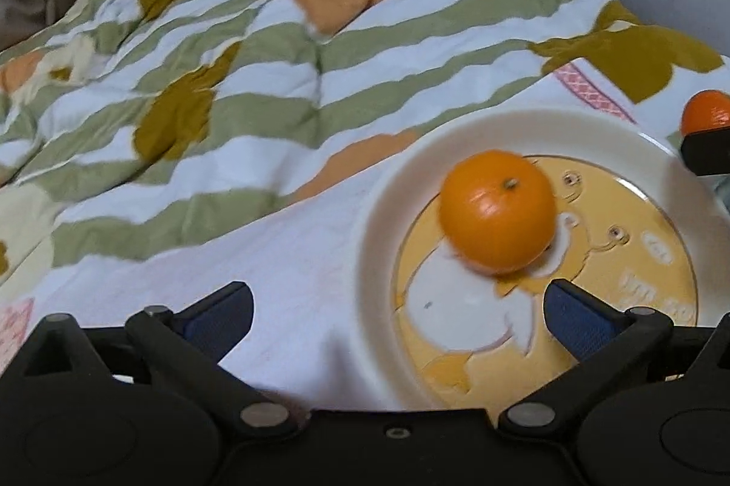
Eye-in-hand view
<question>I want a half-size crop that excludes the small orange @ <712, 112>. Which half do I discard, right or left?</question>
<answer>right</answer>
<question>Turn this photo 90° to the right: does the big orange @ <497, 210> end up below or above the small orange @ <712, 112>?</question>
<answer>above</answer>
<question>If you crop this photo a little at a time from the top edge, which of the small orange @ <712, 112> or the big orange @ <497, 210> gets cut off first?</question>
<answer>the small orange</answer>
<question>Scanning the photo from top to bottom, do you reach the small orange @ <712, 112> after the big orange @ <497, 210>?</question>
<answer>no</answer>
